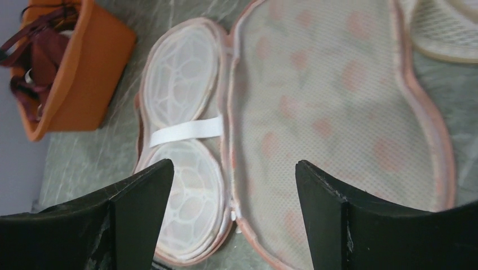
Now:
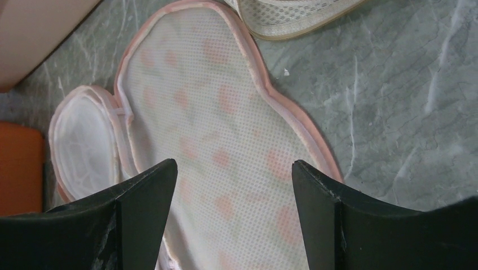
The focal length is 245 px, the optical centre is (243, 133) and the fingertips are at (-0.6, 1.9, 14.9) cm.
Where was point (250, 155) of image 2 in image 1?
[357, 135]
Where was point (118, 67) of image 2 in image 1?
[243, 9]
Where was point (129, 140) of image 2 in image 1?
[230, 80]
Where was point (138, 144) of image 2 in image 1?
[235, 87]
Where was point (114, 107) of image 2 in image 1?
[226, 46]
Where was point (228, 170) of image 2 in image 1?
[326, 141]
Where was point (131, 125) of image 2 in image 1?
[236, 67]
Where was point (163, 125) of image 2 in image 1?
[267, 78]
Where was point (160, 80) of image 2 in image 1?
[282, 36]
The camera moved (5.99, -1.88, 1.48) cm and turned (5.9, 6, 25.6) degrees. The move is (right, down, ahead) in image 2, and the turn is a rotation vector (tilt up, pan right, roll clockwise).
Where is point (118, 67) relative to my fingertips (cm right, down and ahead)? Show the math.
Match in image 1: (243, 9)
Lens distortion: small
Without the rotation = (243, 9) rotated by (-5.9, -6, -25.6) degrees = (172, 54)
Parallax in x = 172 - 118 = 54 px
Pixels from centre = 172 - 243 = -71 px
Depth = (focal length * move right - pixels from centre * move ahead) / parallax = (245 * 5.99 - (-71) * 1.48) / 54 = (1467.55 - (-105.08)) / 54 = 1572.63 / 54 = 29.1 cm
Right of the camera ~ -15.0 cm
Down from the camera ~ -8.0 cm
Offset = (right, down, depth) - fingertips = (-15.0, -8.0, 29.1) - (-0.6, 1.9, 14.9) = (-14.4, -9.9, 14.2) cm
Between the fingers? no
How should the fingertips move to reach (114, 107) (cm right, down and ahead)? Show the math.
Match in image 1: (226, 46)
Lens distortion: small
Without the rotation = (226, 46) rotated by (-5.9, -6, -25.6) degrees = (171, 92)
Parallax in x = 171 - 114 = 57 px
Pixels from centre = 171 - 243 = -72 px
Depth = (focal length * move right - pixels from centre * move ahead) / parallax = (245 * 5.99 - (-72) * 1.48) / 57 = (1467.55 - (-106.56)) / 57 = 1574.11 / 57 = 27.6 cm
Right of the camera = (x - centre x) * depth / focal length = (114 - 243) * 27.6 / 245 = -14.5 cm
Down from the camera = (y - centre y) * depth / focal length = (107 - 133) * 27.6 / 245 = -2.9 cm
Offset = (right, down, depth) - fingertips = (-14.5, -2.9, 27.6) - (-0.6, 1.9, 14.9) = (-13.9, -4.8, 12.7) cm
Between the fingers? no
